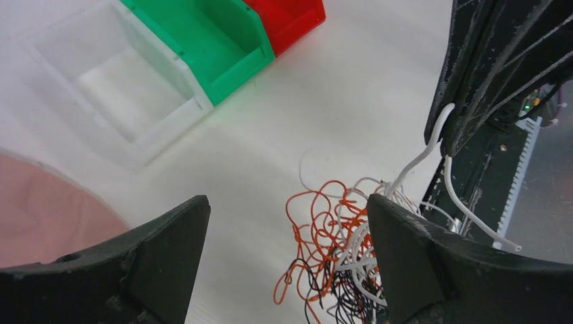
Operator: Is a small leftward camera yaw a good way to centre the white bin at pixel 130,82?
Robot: Yes.
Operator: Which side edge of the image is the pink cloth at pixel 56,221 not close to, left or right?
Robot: Right.
